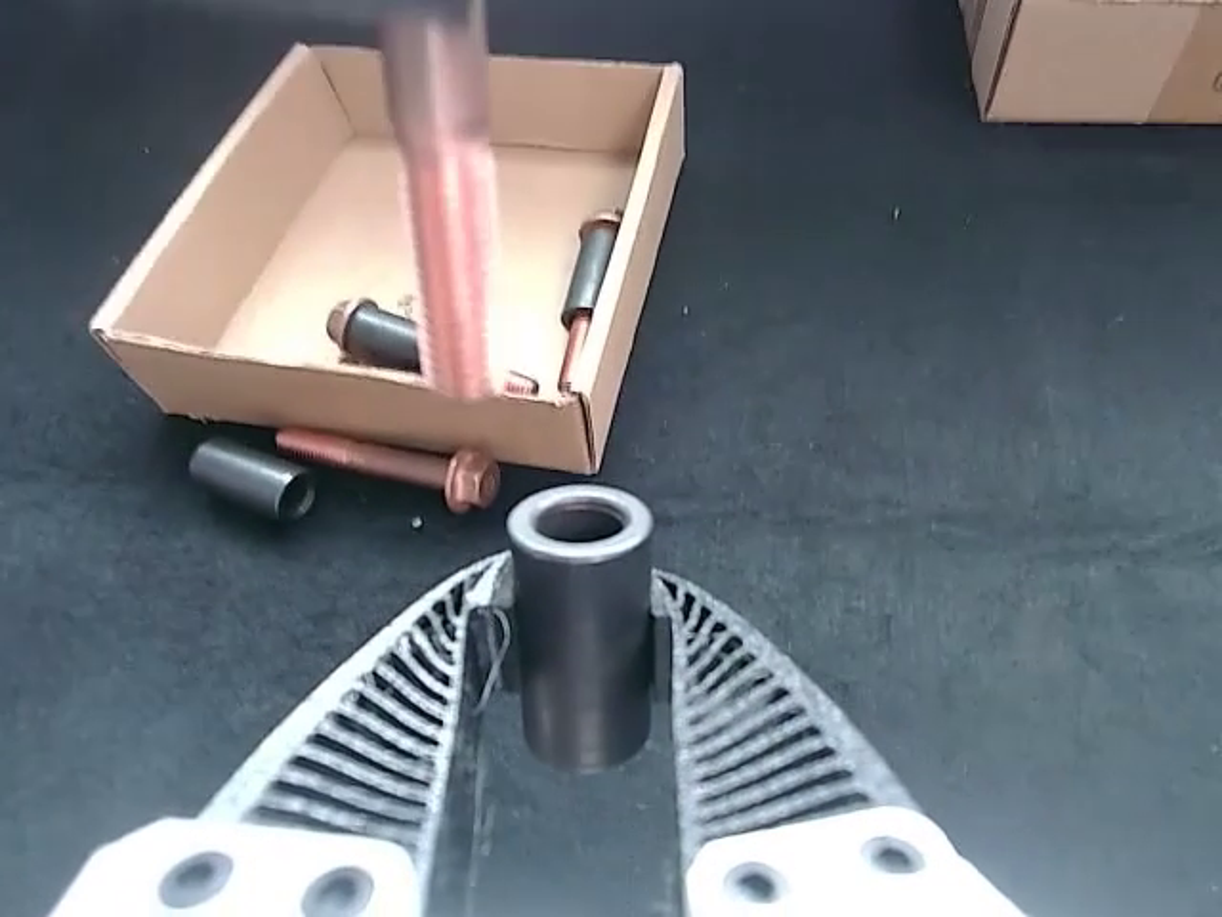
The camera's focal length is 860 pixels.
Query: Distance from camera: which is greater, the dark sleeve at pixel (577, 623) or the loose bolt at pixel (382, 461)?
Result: The loose bolt.
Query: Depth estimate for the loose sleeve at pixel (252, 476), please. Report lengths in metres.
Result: 0.260 metres.
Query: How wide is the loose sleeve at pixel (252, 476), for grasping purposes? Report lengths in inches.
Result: 0.7 inches.
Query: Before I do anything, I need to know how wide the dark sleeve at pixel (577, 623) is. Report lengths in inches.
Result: 0.8 inches.
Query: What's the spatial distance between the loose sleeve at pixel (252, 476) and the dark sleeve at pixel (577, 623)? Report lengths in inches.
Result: 7.1 inches.
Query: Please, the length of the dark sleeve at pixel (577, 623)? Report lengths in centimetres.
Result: 4.2 centimetres.
